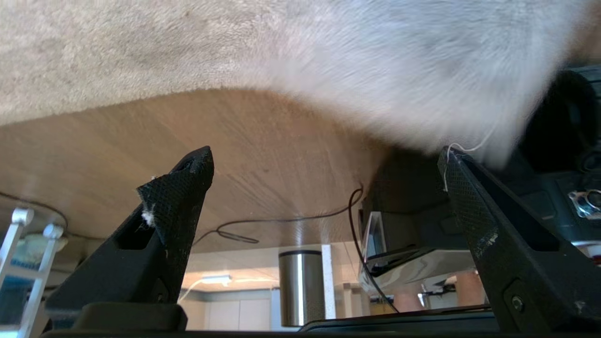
(1) What's the length of the vector from the surface at (103,191) to the surface at (83,242)?
Solution: approximately 21.5 inches
(2) The surface at (103,191) — depth?
Solution: approximately 30.1 inches
(3) What's the depth of the surface at (391,144) in this frame?
Solution: approximately 23.7 inches
(4) Need depth of the surface at (282,264) from the camera.
Solution: approximately 56.6 inches
(5) How far away does the surface at (105,184) sit from the point where this was shot?
Solution: approximately 28.6 inches
(6) Out of the surface at (217,126) and the surface at (15,194), which is closer in?
Solution: the surface at (217,126)
